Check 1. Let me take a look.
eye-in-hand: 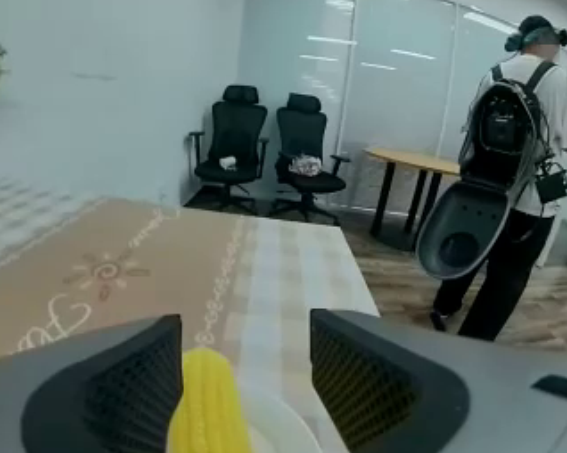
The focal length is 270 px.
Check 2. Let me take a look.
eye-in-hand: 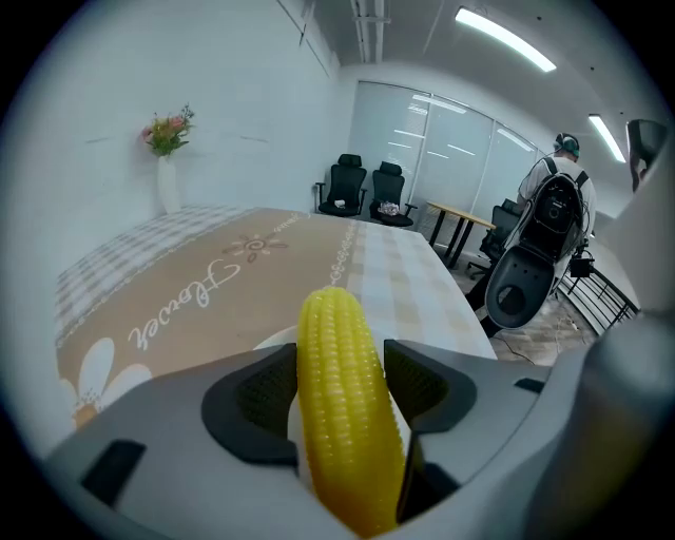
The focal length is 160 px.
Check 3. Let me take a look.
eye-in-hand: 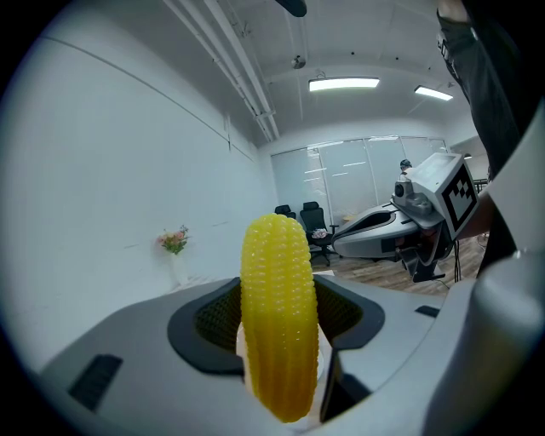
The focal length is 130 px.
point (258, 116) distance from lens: 1.65 m
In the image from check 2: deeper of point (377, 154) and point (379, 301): point (377, 154)
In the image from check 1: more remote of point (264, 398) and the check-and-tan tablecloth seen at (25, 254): the check-and-tan tablecloth seen at (25, 254)
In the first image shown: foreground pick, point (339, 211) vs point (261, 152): point (261, 152)
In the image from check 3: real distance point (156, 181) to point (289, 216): 2.13 m
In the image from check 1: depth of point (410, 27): 2.03 m
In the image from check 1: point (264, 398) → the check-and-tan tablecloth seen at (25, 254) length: 0.38 m
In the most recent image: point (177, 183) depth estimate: 0.75 m
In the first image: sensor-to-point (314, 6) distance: 1.94 m
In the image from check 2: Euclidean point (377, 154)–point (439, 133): 0.95 m
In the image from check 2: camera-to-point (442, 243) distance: 2.36 m
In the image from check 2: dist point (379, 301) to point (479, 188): 2.93 m
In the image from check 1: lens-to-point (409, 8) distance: 1.95 m
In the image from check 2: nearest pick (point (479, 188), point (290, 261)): point (290, 261)
